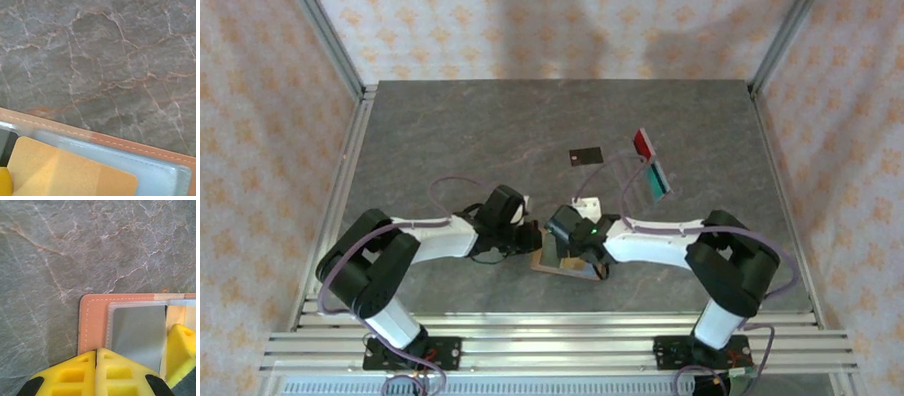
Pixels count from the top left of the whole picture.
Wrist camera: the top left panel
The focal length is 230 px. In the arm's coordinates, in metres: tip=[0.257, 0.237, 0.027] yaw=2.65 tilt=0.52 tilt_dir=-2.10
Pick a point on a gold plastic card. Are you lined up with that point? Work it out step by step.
Gold plastic card: pixel (70, 190)
Where the gripper would land: (123, 175)
Error right in the picture ≈ -0.023 m
Error up in the picture ≈ -0.006 m
Picture right, in the arm's axes = (cos(yaw), sin(yaw)) = (cos(2.65), sin(2.65)) = (-0.882, 0.472)
Picture up, in the arm's axes = (-sin(yaw), cos(yaw)) = (-0.472, -0.882)
Move = error right * picture right + error up * picture up = -0.023 * (-0.882, 0.472) + (-0.006) * (-0.472, -0.882) = (0.023, -0.006) m
New position = tip + move = (0.257, 0.237) + (0.023, -0.006) = (0.280, 0.231) m
Distance to move = sqrt(0.023^2 + (-0.006)^2) = 0.024 m
Lined up (within 0.02 m)? 0.024 >= 0.02, so no
